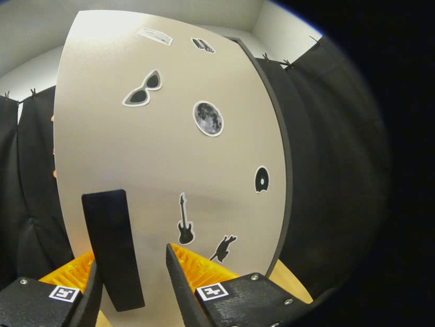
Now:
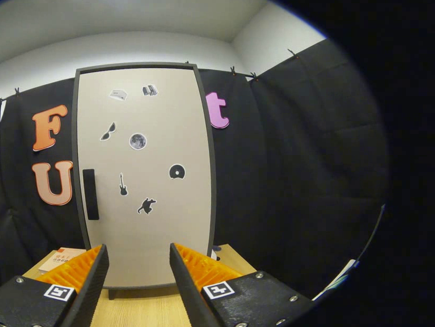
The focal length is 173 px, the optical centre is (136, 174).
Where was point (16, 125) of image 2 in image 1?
[35, 128]
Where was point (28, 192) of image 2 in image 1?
[50, 199]
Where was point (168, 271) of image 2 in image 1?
hidden
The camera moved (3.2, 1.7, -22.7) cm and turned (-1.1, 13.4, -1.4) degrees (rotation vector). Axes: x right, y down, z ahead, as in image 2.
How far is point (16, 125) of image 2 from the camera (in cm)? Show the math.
Match in image 1: (35, 128)
Lens distortion: too large to triangulate
Depth by eye ~ 95.3 cm
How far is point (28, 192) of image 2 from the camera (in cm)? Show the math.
Match in image 1: (50, 199)
Lens distortion: too large to triangulate
Depth by eye ~ 95.8 cm
